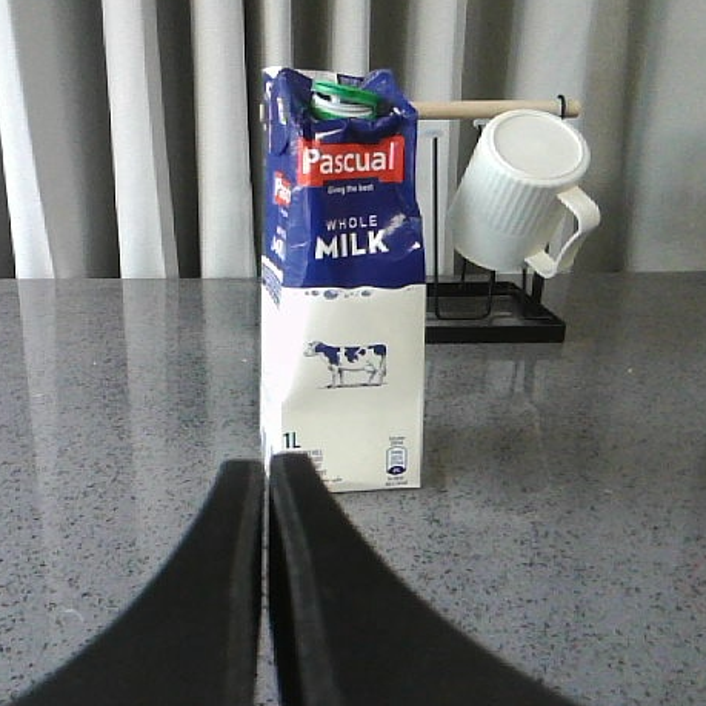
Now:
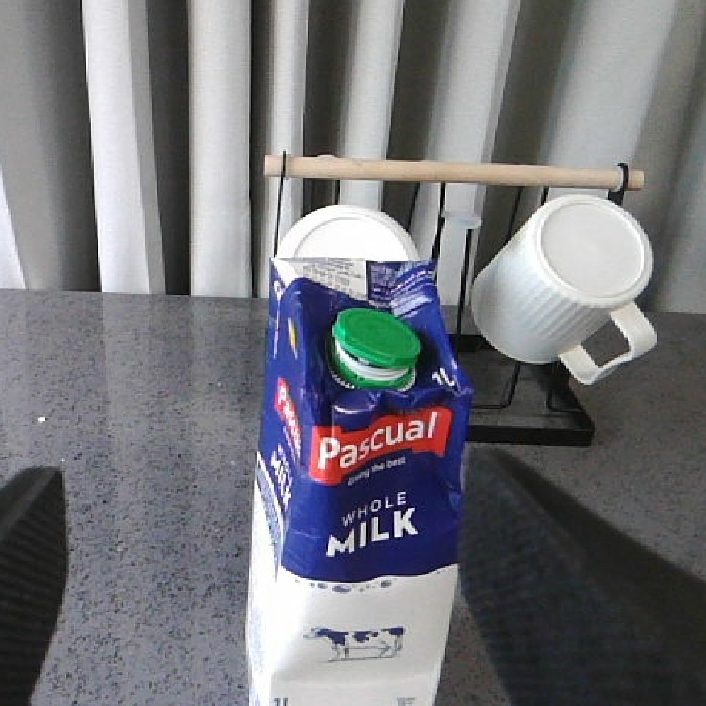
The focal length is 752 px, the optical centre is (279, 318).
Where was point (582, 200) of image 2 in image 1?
[527, 113]
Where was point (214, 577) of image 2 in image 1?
[231, 416]
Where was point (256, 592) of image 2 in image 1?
[266, 371]
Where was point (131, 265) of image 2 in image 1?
[148, 252]
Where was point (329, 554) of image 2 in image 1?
[318, 256]
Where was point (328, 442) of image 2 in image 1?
[310, 152]
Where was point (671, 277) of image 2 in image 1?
[631, 245]
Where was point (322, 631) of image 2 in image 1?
[318, 346]
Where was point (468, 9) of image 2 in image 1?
[425, 8]
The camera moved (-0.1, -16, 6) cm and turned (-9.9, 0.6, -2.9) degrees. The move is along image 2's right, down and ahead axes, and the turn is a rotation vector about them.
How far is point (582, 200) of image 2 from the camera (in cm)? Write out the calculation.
Same point in image 1: (527, 113)
Lens distortion: small
Without the rotation = (527, 113) rotated by (9.9, -0.6, 2.9) degrees = (548, -20)
Disparity in y = -20 − 200 = -220 px
Pixels from centre = -20 − 318 = -338 px
Depth = (focal length × move down − pixels from centre × move ahead) ÷ disparity = (752 × (-16) − (-338) × 6) ÷ (-220) = (-12032 − (-2028)) ÷ (-220) = -10004 ÷ (-220) = 45.5 cm
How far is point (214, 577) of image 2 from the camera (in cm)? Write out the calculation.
Same point in image 1: (231, 416)
Lens distortion: small
Without the rotation = (231, 416) rotated by (9.9, -0.6, 2.9) degrees = (222, 283)
Disparity in y = 283 − 577 = -294 px
Pixels from centre = 283 − 318 = -35 px
Depth = (focal length × move down − pixels from centre × move ahead) ÷ disparity = (752 × (-16) − (-35) × 6) ÷ (-294) = (-12032 − (-210)) ÷ (-294) = -11822 ÷ (-294) = 40.2 cm
